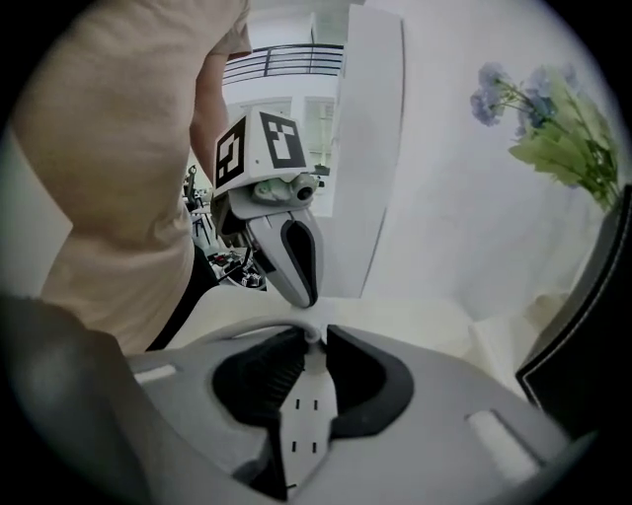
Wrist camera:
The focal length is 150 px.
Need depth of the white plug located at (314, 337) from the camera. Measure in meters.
I'd estimate 0.098 meters.
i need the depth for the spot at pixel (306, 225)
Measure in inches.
It's about 6.5 inches away.
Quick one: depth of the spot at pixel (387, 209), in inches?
About 25.5 inches.
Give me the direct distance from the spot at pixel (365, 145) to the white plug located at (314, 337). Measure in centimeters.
Roughly 73.0 centimeters.
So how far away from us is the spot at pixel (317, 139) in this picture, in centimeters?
It's 307.8 centimeters away.
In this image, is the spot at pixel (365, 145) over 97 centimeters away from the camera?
No
